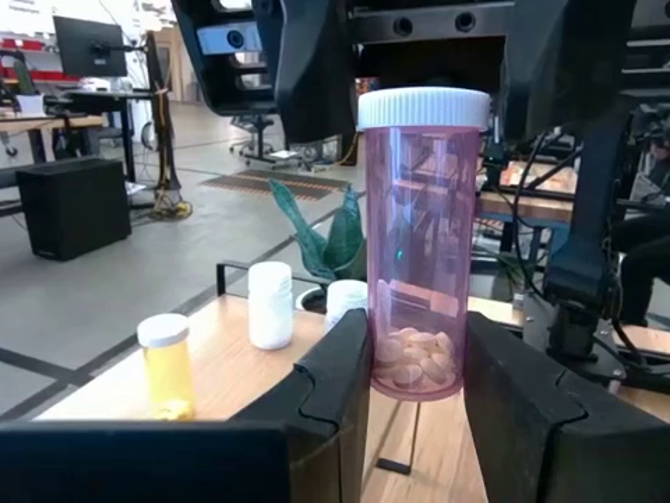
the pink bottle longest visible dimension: 6.3 centimetres
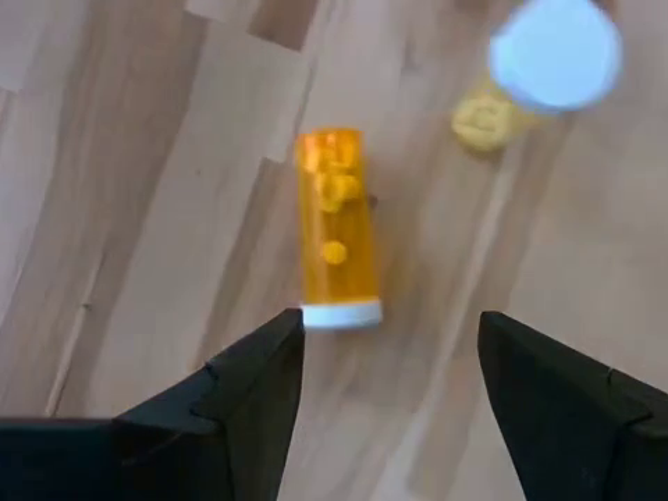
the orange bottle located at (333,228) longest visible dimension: 6.2 centimetres
